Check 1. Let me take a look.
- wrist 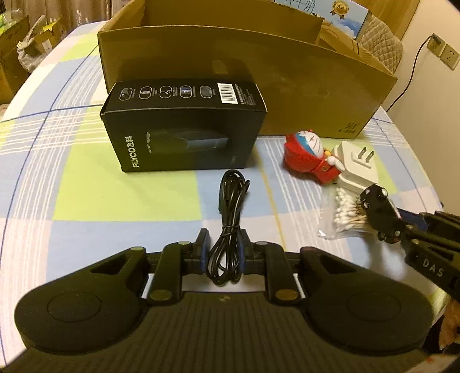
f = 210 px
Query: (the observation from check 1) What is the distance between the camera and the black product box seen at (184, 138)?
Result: It's about 171 mm away.
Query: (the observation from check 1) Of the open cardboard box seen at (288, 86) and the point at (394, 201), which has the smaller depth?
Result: The open cardboard box seen at (288, 86), I think.
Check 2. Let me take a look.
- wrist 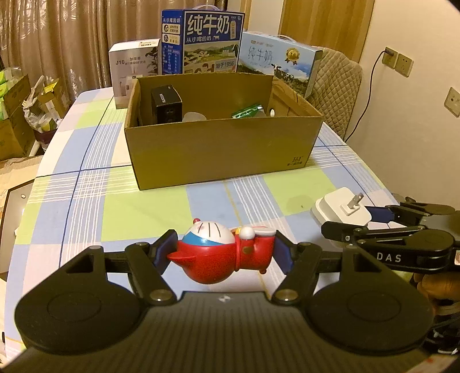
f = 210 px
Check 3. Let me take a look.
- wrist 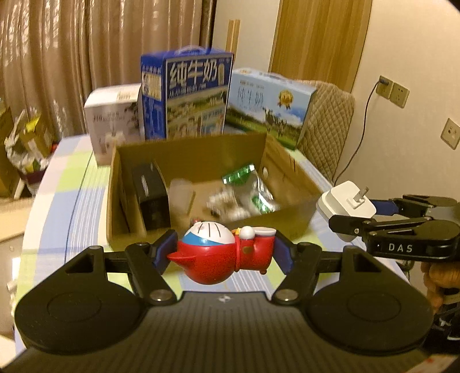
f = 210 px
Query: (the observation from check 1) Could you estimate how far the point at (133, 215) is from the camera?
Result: About 176 mm.
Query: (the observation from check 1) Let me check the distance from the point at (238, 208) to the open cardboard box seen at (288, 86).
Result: Close to 128 mm.
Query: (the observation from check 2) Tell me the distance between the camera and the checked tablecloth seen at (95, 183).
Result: 351 mm from the camera.
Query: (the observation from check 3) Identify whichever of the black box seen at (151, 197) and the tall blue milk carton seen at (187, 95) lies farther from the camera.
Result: The tall blue milk carton lies farther out.
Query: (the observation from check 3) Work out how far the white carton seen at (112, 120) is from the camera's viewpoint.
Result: Around 438 mm.
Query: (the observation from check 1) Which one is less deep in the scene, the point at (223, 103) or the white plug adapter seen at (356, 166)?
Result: The point at (223, 103) is nearer the lens.
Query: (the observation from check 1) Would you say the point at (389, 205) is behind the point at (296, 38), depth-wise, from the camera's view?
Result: No
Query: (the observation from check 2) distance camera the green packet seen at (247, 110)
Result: Depth: 527 mm.
